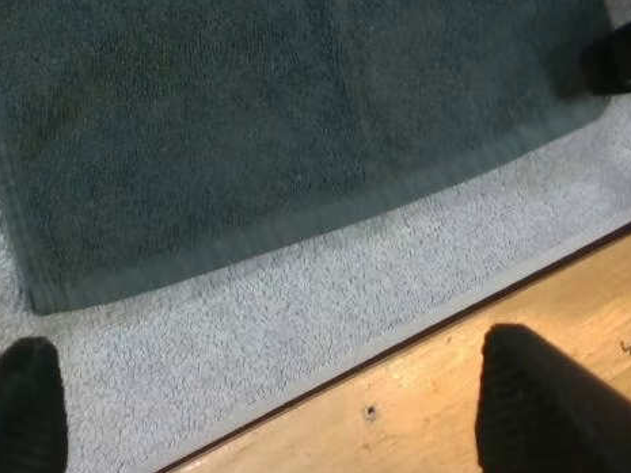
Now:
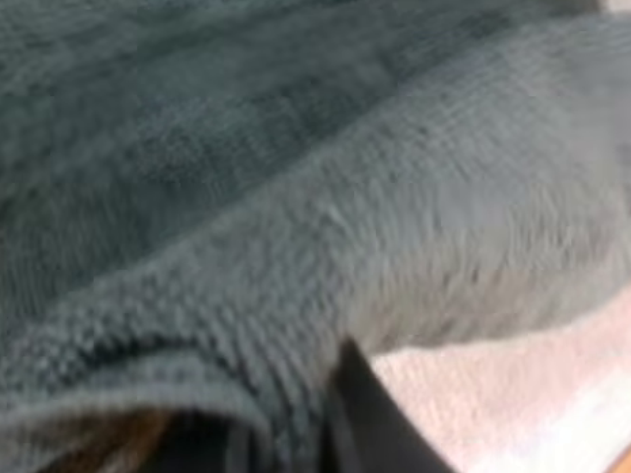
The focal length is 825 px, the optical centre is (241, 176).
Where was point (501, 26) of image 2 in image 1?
out of view
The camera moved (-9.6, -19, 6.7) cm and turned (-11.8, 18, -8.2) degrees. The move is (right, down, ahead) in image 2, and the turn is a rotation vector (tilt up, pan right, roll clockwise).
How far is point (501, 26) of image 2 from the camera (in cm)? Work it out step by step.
In image 1: out of view, so can't triangulate
Depth ≈ 17.2 cm
